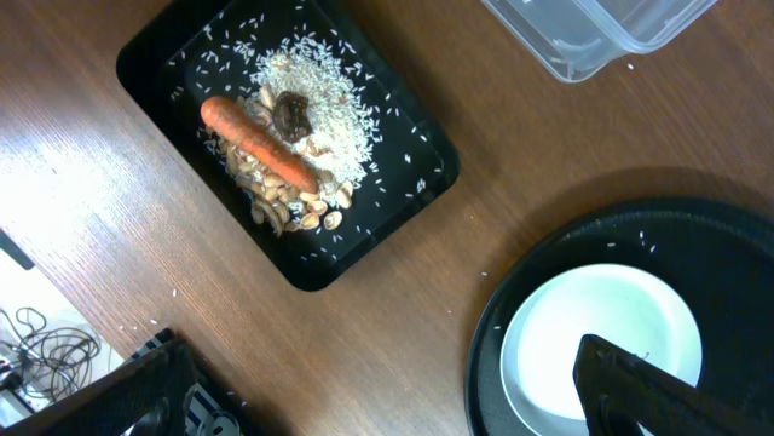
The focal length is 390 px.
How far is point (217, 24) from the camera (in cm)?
36.3
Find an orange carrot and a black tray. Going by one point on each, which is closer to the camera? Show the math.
Orange carrot: pixel (224, 115), depth ≈ 33.9 cm
Black tray: pixel (310, 258), depth ≈ 38.4 cm
Comparison: 33.9 < 38.4
Closer to the camera: orange carrot
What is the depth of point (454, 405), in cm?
39.9
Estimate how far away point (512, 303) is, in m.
0.378
